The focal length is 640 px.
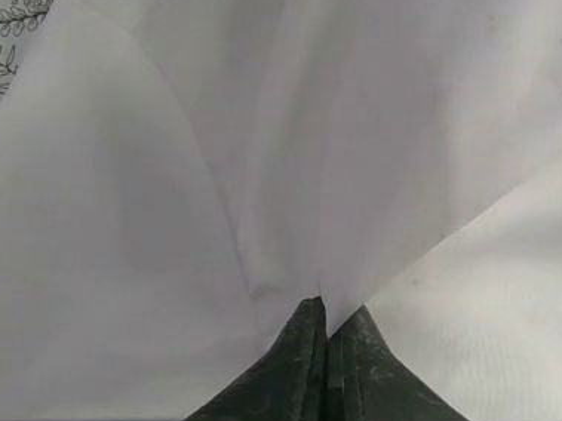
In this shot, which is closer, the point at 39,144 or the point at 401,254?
the point at 401,254

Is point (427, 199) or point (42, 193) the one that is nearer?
point (427, 199)

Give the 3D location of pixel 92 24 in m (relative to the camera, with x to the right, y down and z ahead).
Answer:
(-0.054, -0.054, 0.193)

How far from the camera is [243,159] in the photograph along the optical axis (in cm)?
18.7

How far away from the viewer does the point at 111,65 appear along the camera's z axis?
193mm

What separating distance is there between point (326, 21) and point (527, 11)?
5.4 cm

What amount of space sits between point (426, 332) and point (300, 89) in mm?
79

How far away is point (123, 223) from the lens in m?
0.200

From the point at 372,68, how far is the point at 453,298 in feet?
0.230

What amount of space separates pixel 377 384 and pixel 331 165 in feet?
0.303

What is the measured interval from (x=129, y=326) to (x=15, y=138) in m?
0.067

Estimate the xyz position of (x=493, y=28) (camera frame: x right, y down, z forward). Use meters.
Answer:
(0.057, -0.049, 0.167)

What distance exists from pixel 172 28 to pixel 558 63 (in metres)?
0.109

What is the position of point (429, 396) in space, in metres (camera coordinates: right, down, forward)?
(0.020, 0.026, 0.085)

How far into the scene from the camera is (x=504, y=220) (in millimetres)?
178

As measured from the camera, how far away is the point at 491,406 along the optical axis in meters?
0.189

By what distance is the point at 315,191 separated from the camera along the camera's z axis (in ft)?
0.576

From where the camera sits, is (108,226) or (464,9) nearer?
(464,9)

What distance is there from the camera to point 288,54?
176mm

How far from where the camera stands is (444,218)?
0.582ft

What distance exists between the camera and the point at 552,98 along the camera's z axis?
0.562 ft
